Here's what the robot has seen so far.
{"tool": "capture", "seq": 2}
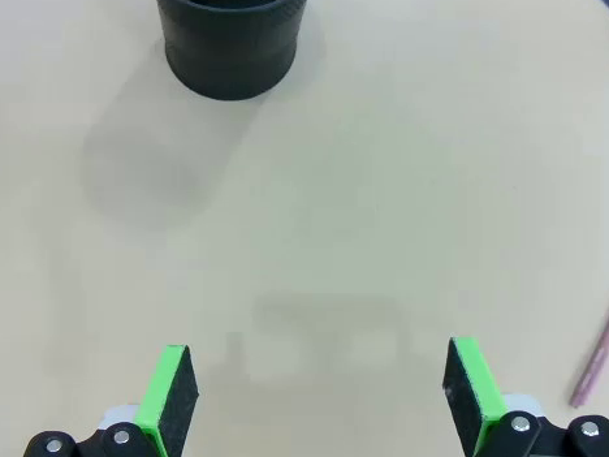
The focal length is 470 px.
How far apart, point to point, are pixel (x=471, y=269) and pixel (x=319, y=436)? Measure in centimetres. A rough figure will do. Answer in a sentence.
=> The segment joining pixel (x=471, y=269) and pixel (x=319, y=436) has a length of 14 centimeters.
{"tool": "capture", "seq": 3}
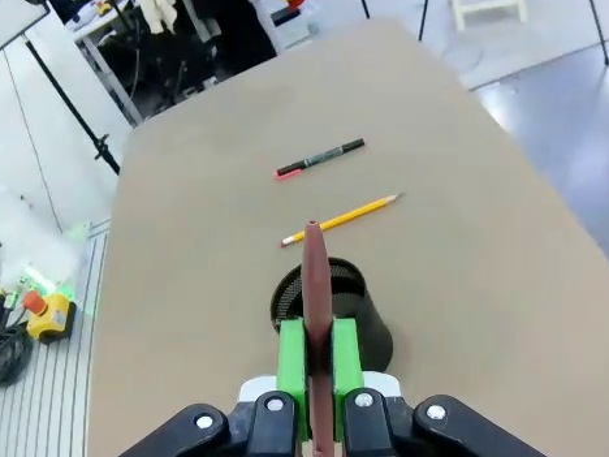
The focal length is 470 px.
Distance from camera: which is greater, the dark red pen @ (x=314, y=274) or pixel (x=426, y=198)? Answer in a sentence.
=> As for the dark red pen @ (x=314, y=274) and pixel (x=426, y=198), the farther away is pixel (x=426, y=198).
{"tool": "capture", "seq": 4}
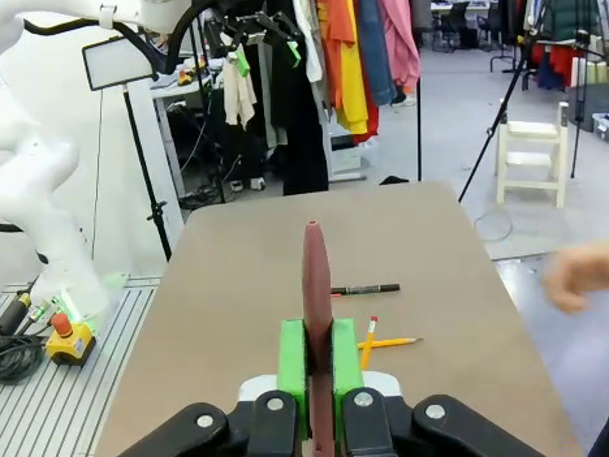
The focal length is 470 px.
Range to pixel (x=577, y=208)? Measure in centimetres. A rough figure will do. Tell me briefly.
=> From the lens, pixel (x=577, y=208) is about 257 centimeters away.
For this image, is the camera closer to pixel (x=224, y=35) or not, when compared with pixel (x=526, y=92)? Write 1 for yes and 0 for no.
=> 1
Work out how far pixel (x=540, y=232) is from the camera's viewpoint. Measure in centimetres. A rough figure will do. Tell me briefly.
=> Pixel (x=540, y=232) appears at a camera distance of 244 centimeters.
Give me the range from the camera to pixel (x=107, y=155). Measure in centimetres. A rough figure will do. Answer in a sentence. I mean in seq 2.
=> Seen from the camera, pixel (x=107, y=155) lies at a depth of 26 centimeters.
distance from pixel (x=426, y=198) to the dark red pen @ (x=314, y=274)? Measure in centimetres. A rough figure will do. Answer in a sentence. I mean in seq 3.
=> Taking depth into account, pixel (x=426, y=198) and the dark red pen @ (x=314, y=274) are 43 centimeters apart.
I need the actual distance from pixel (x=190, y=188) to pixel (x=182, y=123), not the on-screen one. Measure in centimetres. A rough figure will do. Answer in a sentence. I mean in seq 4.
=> Pixel (x=182, y=123) lies at a distance from pixel (x=190, y=188) of about 59 centimeters.
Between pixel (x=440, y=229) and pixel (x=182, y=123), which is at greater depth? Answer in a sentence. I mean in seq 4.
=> Between pixel (x=440, y=229) and pixel (x=182, y=123), the more distant from the lens is pixel (x=182, y=123).
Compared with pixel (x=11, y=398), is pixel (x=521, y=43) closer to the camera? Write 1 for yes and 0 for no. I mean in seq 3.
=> 0
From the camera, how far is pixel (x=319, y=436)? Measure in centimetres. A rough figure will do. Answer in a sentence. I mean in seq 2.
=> The distance between the camera and pixel (x=319, y=436) comes out to 26 centimeters.
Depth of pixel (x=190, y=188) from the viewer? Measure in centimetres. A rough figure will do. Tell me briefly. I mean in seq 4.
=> The camera is separated from pixel (x=190, y=188) by 343 centimeters.
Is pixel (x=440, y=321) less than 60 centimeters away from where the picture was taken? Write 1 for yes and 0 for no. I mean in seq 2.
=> 1
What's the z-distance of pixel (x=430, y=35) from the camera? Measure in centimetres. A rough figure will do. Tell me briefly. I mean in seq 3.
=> Pixel (x=430, y=35) sits 261 centimeters from the camera.
